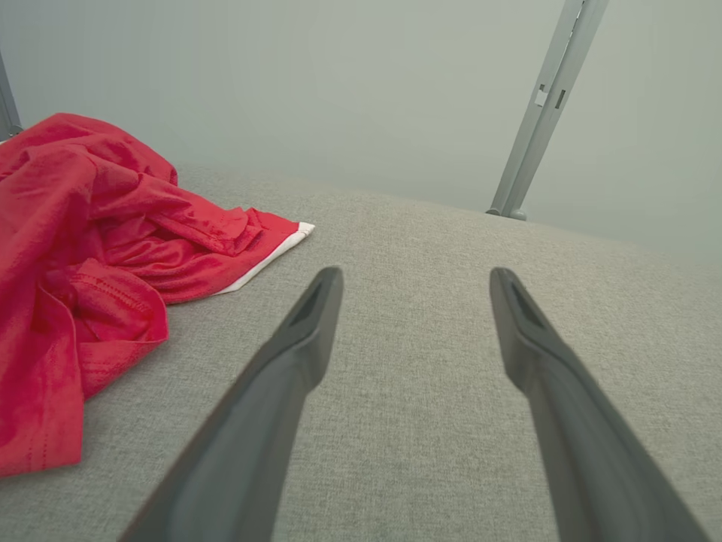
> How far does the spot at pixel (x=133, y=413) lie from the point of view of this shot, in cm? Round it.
20 cm
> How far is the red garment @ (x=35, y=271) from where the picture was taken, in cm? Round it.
20 cm
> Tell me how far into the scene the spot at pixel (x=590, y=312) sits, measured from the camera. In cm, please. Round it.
30 cm
